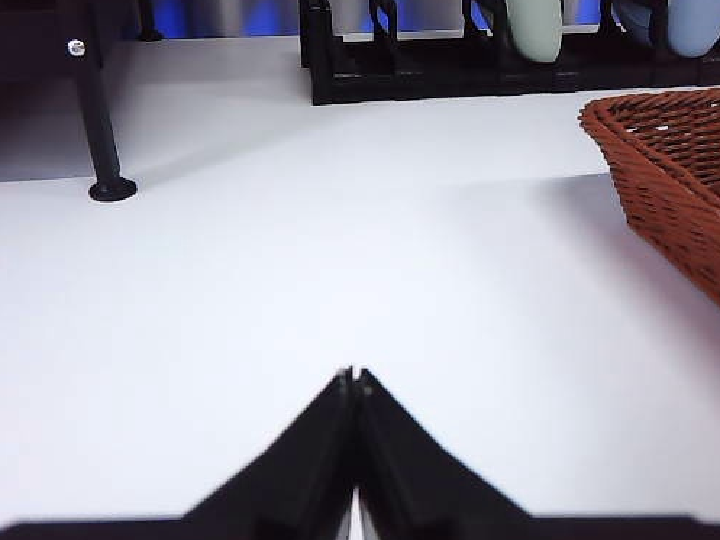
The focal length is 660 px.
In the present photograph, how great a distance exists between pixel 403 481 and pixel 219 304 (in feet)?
0.830

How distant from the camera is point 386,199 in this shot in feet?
1.380

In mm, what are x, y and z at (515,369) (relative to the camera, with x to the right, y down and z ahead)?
(69, 44, 293)

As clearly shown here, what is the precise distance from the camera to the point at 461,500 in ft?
0.269

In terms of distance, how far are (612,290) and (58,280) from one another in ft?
0.942

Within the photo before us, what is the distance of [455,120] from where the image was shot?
1.736 ft

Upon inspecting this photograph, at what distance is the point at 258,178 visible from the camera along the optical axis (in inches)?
17.35

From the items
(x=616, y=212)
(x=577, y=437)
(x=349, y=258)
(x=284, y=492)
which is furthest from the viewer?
(x=616, y=212)

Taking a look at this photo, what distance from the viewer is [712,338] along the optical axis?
0.313m

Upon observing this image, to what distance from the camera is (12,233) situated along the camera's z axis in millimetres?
377

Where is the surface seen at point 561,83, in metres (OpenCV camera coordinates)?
(0.178, -0.166, 0.583)

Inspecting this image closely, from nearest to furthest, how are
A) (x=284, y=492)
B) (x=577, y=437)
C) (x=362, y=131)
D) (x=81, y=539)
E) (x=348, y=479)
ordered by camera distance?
1. (x=81, y=539)
2. (x=284, y=492)
3. (x=348, y=479)
4. (x=577, y=437)
5. (x=362, y=131)

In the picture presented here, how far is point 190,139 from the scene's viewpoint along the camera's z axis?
490mm

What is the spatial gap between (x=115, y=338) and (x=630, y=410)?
229mm

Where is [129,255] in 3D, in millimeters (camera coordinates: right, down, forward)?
(-127, -8, 361)

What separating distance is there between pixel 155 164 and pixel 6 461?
252 mm

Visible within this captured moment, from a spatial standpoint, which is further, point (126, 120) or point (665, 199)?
point (126, 120)

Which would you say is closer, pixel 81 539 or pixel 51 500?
pixel 81 539

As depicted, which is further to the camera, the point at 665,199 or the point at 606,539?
the point at 665,199

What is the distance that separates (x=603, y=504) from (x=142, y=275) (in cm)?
24.2

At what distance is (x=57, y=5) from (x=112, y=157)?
0.092 metres

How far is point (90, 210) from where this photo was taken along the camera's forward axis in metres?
0.401

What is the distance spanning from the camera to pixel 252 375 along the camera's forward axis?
287 millimetres
